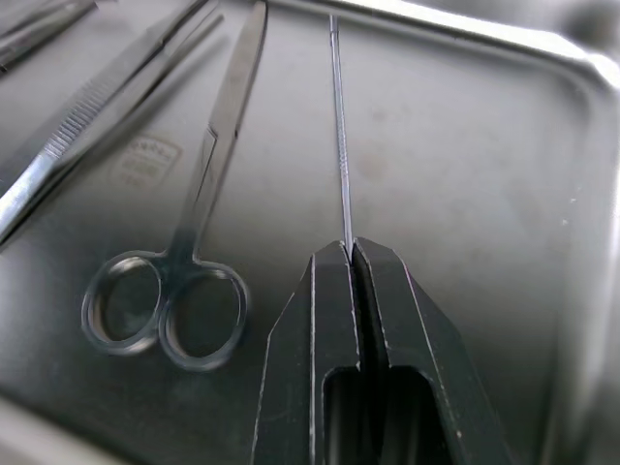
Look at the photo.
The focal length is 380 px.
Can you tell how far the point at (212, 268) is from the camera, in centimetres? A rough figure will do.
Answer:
11 cm.
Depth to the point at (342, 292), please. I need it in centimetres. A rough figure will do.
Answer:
7 cm.
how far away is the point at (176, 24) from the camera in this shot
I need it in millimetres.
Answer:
155 mm.
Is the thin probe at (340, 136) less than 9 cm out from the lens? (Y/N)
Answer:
N.
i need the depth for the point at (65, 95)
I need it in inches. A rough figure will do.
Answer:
5 in.
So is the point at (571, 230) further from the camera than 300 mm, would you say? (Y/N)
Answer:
N.
